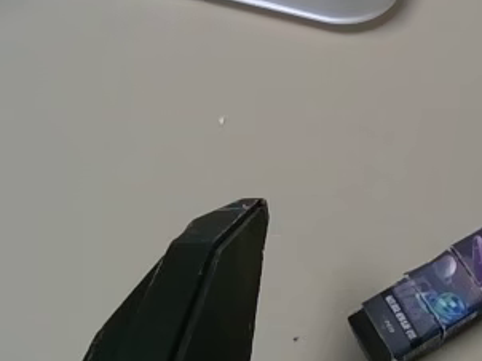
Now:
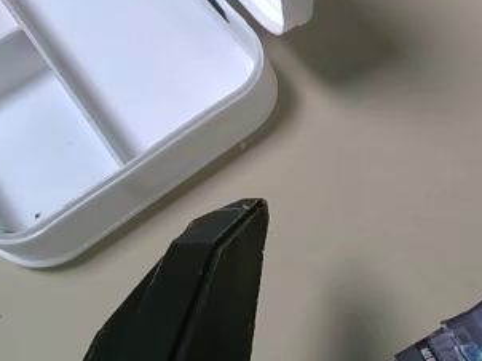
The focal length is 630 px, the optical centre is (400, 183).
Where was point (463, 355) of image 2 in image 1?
[424, 301]
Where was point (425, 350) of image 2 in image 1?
[389, 297]
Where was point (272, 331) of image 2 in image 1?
hidden
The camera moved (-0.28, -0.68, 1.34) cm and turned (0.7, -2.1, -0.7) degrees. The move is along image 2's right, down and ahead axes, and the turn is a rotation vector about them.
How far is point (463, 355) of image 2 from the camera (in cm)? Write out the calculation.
In image 1: (424, 301)
Lens distortion: small
Without the rotation = (424, 301) rotated by (-0.7, 2.1, 0.7) degrees = (446, 310)
Shift in y = 310 - 355 = -45 px
Pixels from centre = 310 - 183 = 127 px
Depth = (focal length * move down - pixels from centre * move ahead) / shift = (630 * (-0.68) - 127 * 1.34) / (-45) = (-428.4 - 170.18) / (-45) = -598.58 / (-45) = 13.3 cm
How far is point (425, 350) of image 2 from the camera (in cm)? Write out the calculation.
In image 1: (389, 297)
Lens distortion: small
Without the rotation = (389, 297) rotated by (-0.7, 2.1, 0.7) degrees = (411, 305)
Shift in y = 305 - 350 = -45 px
Pixels from centre = 305 - 183 = 122 px
Depth = (focal length * move down - pixels from centre * move ahead) / shift = (630 * (-0.68) - 122 * 1.34) / (-45) = (-428.4 - 163.48) / (-45) = -591.88 / (-45) = 13.2 cm
